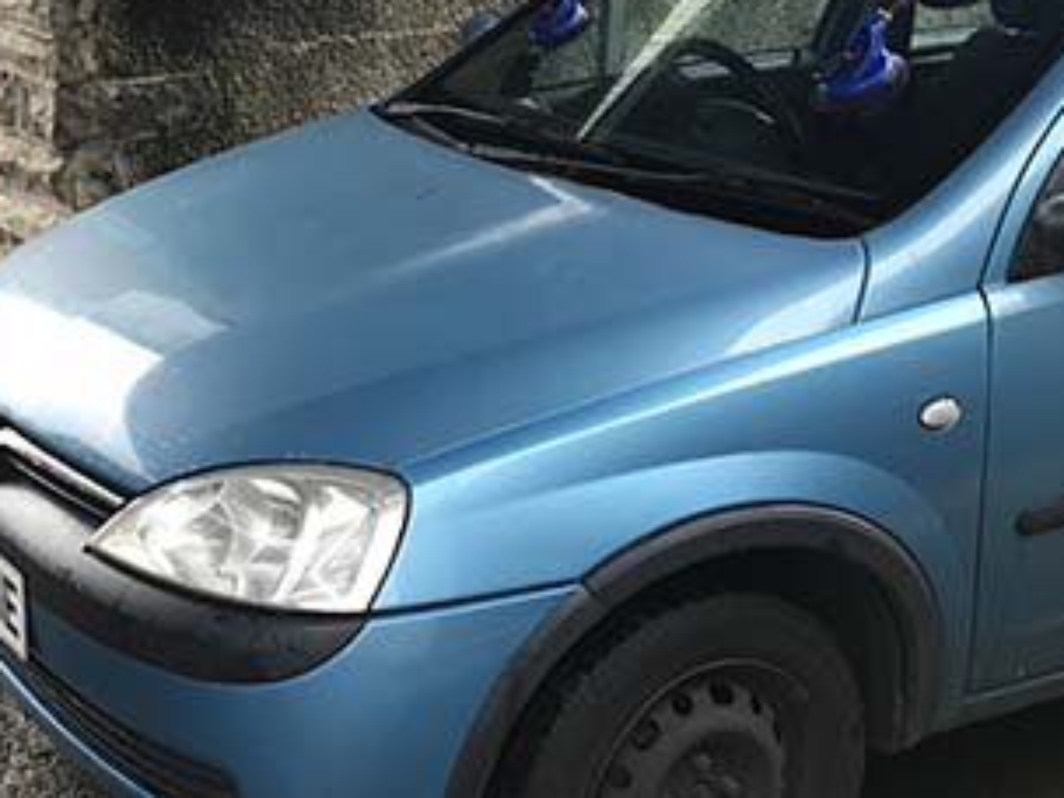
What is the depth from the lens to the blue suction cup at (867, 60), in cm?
310.9
